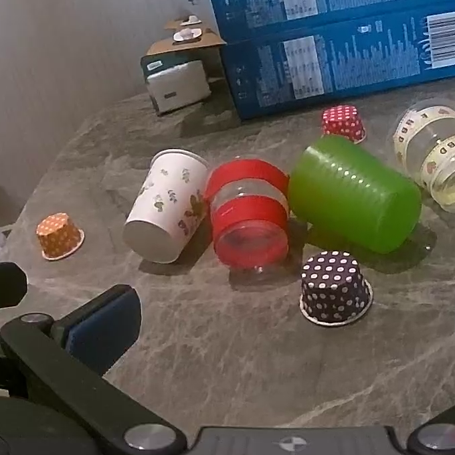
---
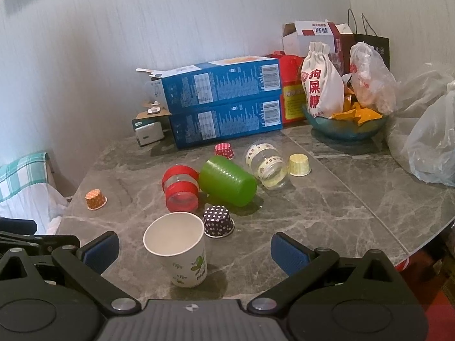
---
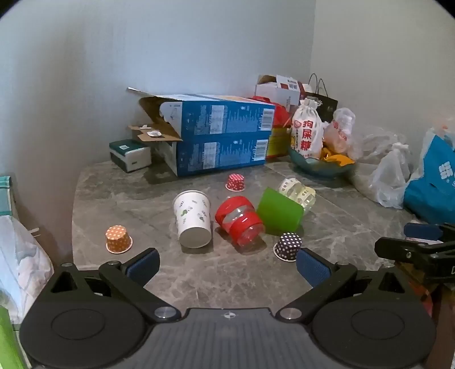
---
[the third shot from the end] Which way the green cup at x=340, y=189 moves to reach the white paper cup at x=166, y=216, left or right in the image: left.
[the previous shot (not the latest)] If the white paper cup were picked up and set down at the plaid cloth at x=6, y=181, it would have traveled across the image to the left.
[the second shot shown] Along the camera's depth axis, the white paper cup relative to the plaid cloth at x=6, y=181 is closer.
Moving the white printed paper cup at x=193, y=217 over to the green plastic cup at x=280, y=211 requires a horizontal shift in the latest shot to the right.
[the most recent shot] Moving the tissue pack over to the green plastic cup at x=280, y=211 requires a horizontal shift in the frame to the right.
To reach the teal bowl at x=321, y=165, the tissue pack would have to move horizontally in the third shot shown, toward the right.
